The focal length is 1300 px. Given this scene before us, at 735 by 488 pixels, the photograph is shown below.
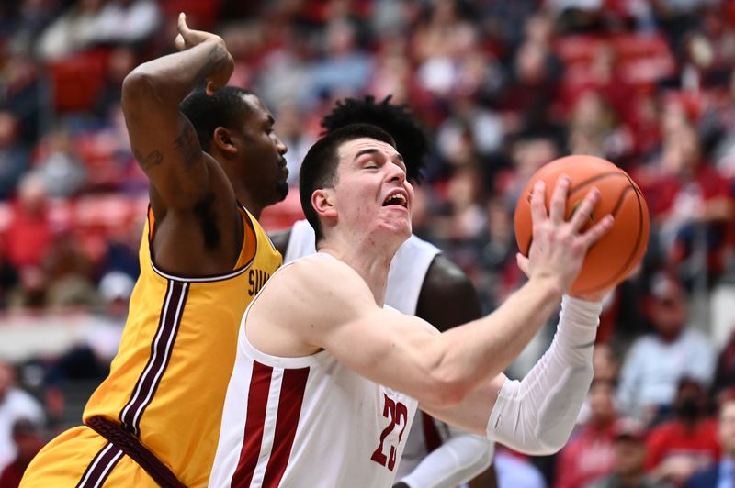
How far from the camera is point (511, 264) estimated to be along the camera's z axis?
11062mm

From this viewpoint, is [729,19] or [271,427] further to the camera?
[729,19]

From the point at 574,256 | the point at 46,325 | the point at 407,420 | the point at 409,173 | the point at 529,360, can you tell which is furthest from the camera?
the point at 46,325

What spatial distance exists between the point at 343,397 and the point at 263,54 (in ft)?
48.5

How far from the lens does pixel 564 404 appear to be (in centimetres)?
371

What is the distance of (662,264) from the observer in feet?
33.3

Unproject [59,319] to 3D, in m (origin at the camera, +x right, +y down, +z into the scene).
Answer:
(-3.07, 0.76, 12.92)

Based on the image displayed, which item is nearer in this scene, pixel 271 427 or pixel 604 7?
pixel 271 427

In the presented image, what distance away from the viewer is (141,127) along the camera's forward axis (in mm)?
3979

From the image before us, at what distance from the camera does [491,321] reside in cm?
330

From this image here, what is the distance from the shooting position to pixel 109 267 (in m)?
13.3

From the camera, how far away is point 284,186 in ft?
15.6

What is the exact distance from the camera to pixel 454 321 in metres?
5.14

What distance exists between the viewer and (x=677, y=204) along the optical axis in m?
11.0

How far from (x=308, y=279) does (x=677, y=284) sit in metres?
6.90

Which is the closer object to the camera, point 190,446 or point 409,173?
point 190,446

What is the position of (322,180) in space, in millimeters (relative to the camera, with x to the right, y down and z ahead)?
(-140, -197, 3990)

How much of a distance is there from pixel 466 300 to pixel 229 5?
610 inches

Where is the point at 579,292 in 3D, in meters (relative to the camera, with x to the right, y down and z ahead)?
(0.58, 0.13, 3.52)

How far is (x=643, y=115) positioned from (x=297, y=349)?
389 inches

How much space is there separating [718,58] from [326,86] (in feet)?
17.9

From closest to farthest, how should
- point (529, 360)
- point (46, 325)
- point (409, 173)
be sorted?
point (409, 173), point (529, 360), point (46, 325)

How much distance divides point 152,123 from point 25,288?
9858 millimetres
